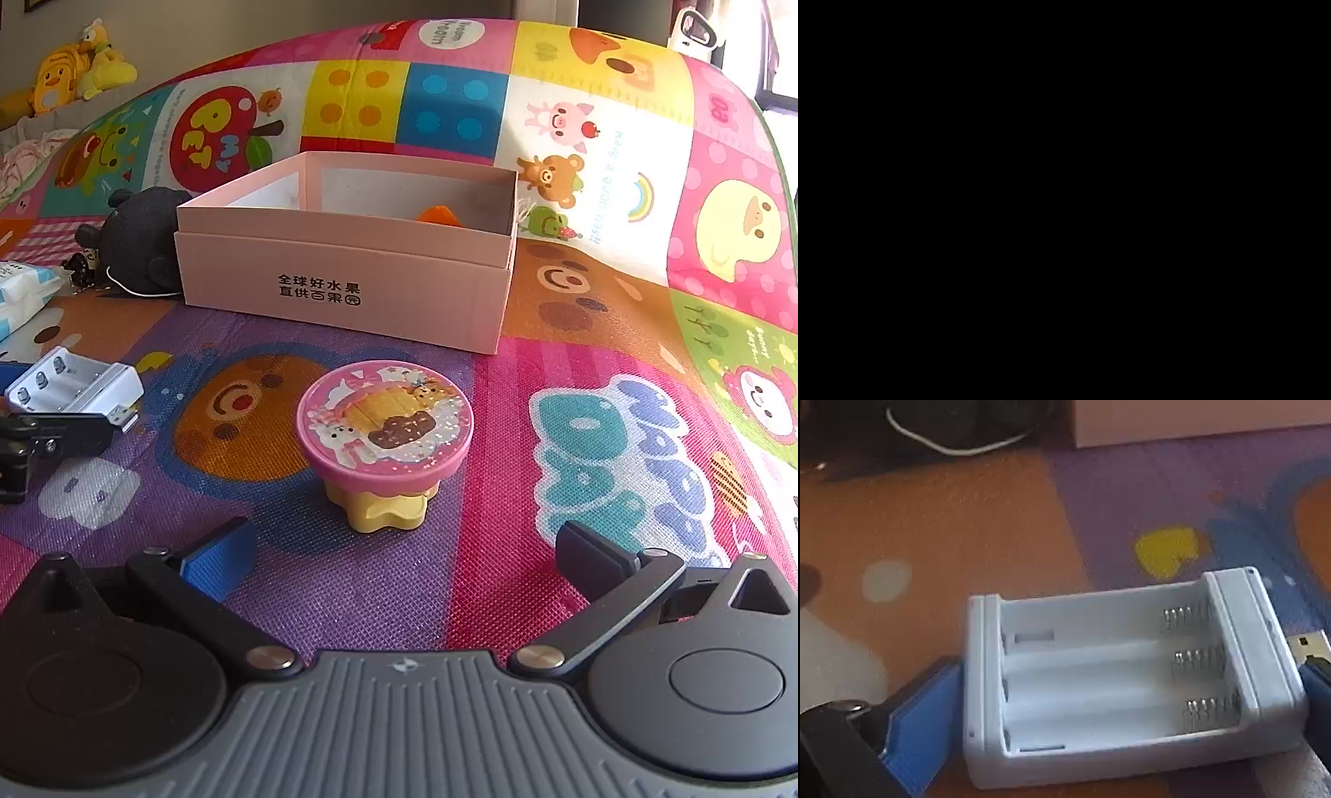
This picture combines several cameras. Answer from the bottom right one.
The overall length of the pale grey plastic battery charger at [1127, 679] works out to 7.0 centimeters.
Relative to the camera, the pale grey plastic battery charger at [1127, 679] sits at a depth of 14.6 centimeters.
